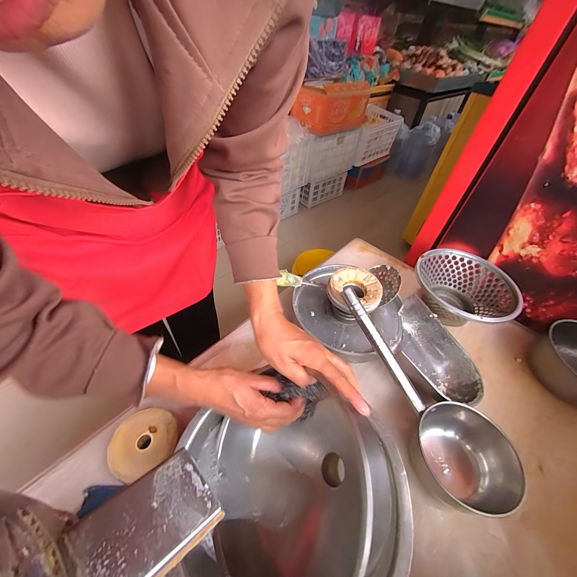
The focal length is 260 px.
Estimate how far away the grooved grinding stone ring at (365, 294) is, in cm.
53.2
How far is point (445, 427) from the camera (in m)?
0.372
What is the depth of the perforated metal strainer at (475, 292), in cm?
64.2
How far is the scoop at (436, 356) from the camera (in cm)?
55.3
